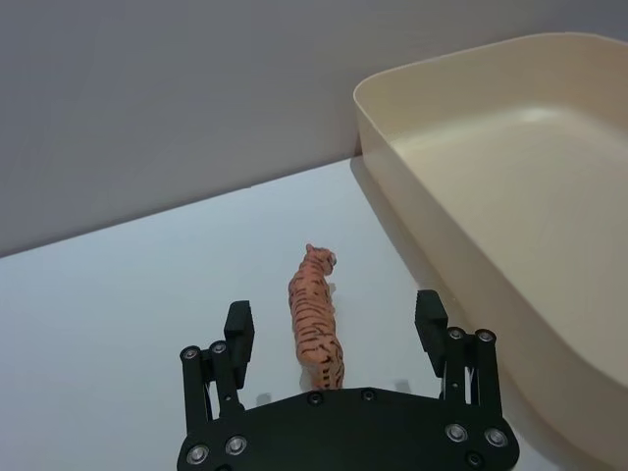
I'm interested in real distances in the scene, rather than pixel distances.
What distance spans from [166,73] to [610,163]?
1.285ft

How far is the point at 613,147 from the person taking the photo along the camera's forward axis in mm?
352

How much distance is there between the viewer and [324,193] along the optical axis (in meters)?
0.371

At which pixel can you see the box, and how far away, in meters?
(441, 64), 0.372 meters

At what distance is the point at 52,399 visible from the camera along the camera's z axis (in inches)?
9.80

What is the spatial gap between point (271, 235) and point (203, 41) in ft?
0.545

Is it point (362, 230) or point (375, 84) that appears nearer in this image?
point (362, 230)

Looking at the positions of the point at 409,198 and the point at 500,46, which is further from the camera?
the point at 500,46

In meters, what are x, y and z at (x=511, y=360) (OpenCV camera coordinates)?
(0.105, 0.070, 0.205)

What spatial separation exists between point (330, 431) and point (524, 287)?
0.200 metres

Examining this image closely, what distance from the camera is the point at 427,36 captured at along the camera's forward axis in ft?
1.182

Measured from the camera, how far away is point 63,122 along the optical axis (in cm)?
31.3

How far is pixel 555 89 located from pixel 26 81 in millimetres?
482

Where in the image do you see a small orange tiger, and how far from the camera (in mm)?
(315,323), 211 mm

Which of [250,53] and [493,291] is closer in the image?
[493,291]

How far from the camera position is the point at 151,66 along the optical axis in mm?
308

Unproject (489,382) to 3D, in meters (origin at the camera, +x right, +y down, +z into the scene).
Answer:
(0.061, 0.054, 0.135)

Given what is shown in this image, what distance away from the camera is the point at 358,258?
306 millimetres

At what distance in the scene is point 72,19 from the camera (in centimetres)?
27.4
